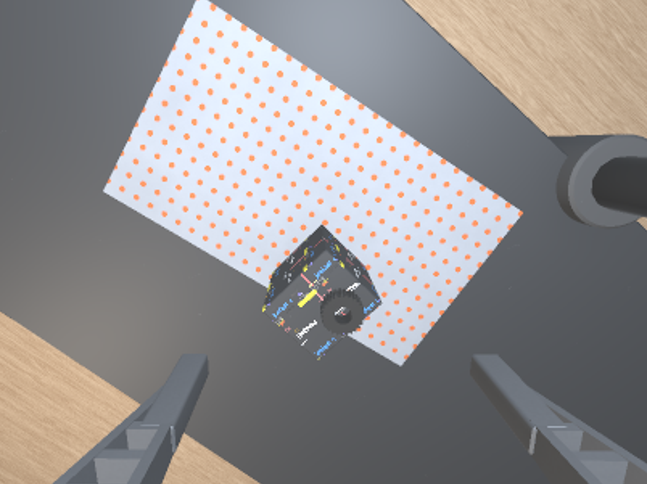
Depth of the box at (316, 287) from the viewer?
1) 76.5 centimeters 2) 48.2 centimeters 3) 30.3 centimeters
3
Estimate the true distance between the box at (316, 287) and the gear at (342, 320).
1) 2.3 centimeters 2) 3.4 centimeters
2
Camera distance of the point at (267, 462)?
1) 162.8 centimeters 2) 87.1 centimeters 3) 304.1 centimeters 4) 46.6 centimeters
4
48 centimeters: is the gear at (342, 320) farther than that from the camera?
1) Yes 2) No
2
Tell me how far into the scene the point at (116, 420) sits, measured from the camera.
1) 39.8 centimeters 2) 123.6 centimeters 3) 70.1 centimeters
2
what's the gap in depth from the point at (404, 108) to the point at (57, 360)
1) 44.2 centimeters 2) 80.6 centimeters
2
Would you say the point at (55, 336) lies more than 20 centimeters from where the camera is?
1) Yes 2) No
1
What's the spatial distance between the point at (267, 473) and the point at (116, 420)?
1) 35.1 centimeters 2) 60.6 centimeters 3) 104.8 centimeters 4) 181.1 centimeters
3
